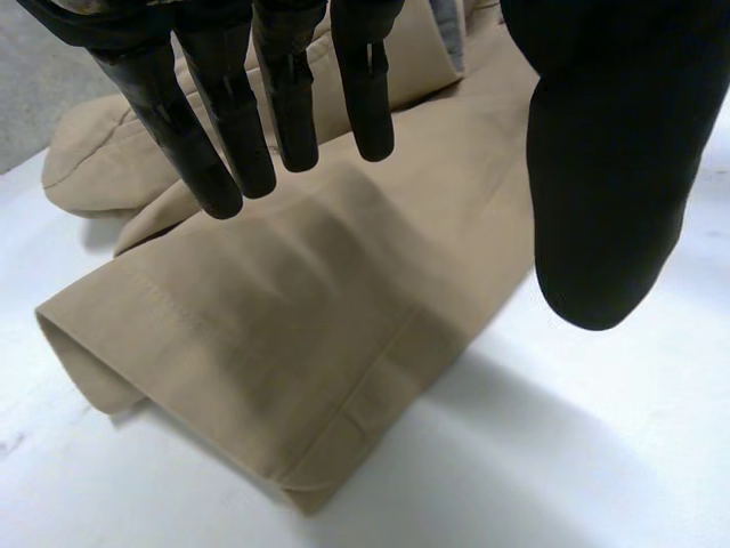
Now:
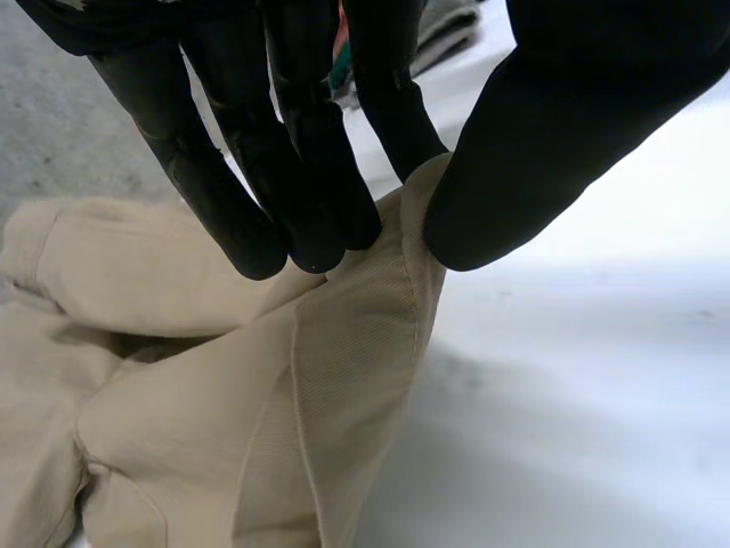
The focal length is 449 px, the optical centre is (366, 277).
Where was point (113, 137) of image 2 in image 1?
out of view
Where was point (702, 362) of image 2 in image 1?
[695, 208]
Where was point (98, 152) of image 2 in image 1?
out of view
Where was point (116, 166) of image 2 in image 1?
out of view
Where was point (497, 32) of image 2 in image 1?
out of view
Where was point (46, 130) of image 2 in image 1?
out of view
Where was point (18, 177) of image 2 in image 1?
out of view
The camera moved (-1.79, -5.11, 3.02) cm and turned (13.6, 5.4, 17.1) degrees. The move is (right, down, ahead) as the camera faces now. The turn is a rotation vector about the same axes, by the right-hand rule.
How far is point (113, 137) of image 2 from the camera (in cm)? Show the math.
Match in image 1: out of view, so can't triangulate
Depth by eye ≈ 71.8 cm
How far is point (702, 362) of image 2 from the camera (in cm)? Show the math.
Match in image 1: (695, 208)
Lens distortion: small
With the camera's turn undone = (695, 208) rotated by (-13.6, -5.4, -17.1) degrees = (610, 235)
Parallax in y = 235 - 362 = -127 px
Pixels from centre = 235 - 277 = -42 px
Depth = (focal length * move down - pixels from centre * move ahead) / parallax = (449 * (-5.11) - (-42) * 3.02) / (-127) = (-2294.39 - (-126.84)) / (-127) = -2167.55 / (-127) = 17.1 cm
